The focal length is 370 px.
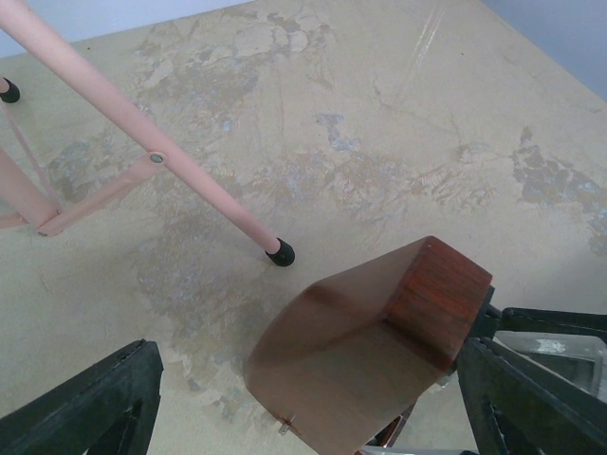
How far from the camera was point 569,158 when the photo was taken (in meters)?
0.44

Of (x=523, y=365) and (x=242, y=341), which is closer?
(x=523, y=365)

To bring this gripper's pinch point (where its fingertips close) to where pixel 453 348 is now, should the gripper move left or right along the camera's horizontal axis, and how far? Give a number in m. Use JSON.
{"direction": "right", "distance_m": 0.042}

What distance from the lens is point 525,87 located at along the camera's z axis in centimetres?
49.1

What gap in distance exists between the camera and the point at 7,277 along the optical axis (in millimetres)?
286

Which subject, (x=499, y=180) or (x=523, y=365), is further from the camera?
(x=499, y=180)

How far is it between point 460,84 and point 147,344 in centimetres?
50.1

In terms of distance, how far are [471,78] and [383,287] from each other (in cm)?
46.6

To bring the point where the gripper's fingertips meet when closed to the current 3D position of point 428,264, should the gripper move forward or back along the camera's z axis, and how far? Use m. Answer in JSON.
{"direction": "forward", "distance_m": 0.022}

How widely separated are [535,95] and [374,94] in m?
0.23

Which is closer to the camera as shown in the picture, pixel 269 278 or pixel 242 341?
pixel 242 341

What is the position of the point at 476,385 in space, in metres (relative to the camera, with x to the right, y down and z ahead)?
(0.040, 0.037, 0.086)

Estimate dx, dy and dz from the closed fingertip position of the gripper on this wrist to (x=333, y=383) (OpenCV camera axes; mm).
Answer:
(11, 31, 59)

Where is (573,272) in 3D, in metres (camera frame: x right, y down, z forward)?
(0.264, 0.043, 0.360)

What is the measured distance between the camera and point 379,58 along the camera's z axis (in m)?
0.48

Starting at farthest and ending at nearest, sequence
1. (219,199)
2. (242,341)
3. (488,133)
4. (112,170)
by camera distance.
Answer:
(488,133) → (112,170) → (242,341) → (219,199)

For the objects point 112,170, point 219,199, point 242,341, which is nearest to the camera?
point 219,199

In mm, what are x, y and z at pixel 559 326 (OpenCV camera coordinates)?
(93, 36, 134)

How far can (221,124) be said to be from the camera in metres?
0.39

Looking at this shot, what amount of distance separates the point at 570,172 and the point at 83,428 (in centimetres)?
51.3

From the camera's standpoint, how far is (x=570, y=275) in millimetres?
359

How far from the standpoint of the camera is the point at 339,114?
0.42 metres

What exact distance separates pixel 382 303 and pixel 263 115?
0.33m

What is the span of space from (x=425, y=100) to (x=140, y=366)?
1.484 feet

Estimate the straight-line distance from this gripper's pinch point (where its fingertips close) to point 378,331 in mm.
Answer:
26

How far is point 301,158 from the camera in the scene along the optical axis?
381mm

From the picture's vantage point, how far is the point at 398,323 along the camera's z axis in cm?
10.7
